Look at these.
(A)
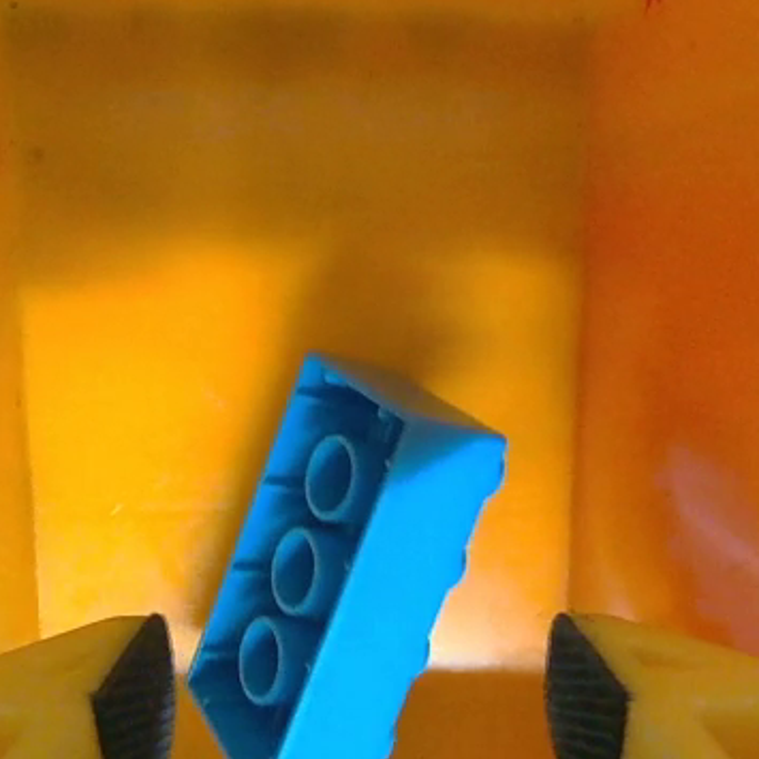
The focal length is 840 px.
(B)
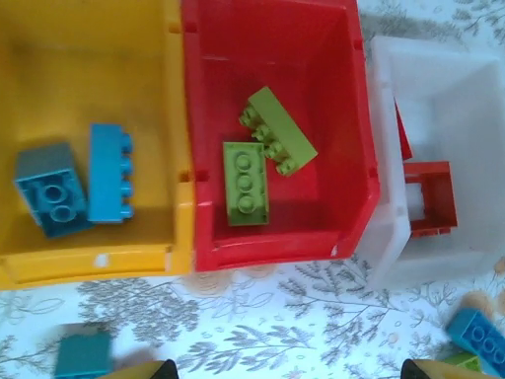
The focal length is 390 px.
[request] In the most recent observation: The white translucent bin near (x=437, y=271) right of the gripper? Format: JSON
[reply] {"result": true}
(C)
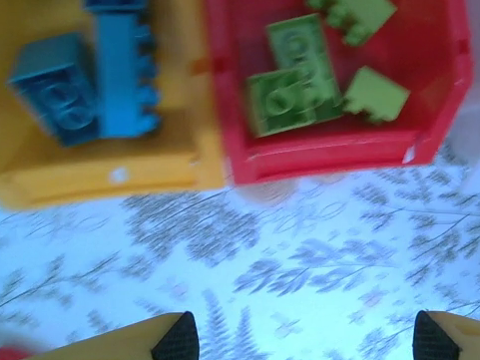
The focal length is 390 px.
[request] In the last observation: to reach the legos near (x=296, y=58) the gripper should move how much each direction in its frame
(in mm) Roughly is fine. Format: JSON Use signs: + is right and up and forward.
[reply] {"right_mm": -3, "up_mm": 40, "forward_mm": 176}
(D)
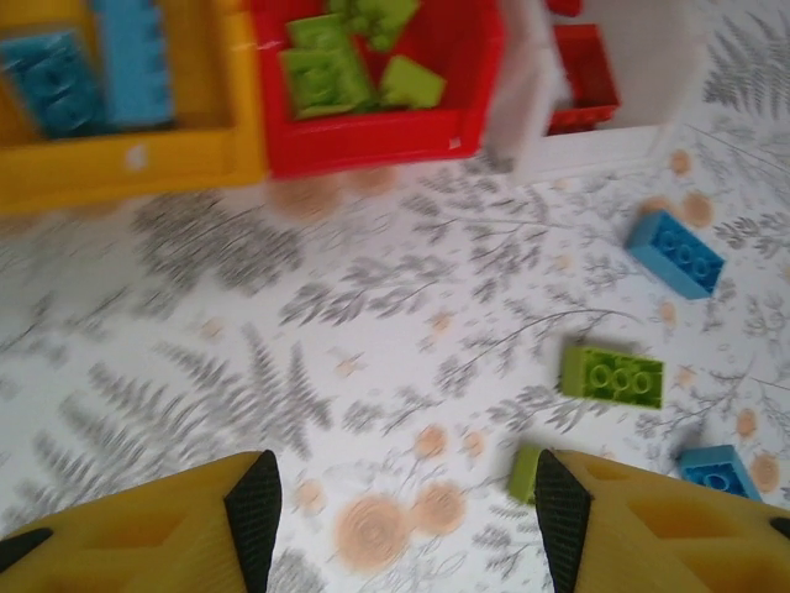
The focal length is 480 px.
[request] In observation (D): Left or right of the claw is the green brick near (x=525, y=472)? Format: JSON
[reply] {"result": "right"}
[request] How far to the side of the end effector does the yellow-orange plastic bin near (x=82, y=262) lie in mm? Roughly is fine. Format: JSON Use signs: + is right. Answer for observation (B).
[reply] {"right_mm": -124}
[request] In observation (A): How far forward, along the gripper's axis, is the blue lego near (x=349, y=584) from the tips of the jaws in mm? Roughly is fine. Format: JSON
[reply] {"result_mm": 19}
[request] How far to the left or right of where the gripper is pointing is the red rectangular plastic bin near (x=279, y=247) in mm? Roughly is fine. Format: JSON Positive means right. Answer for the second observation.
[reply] {"right_mm": -4}
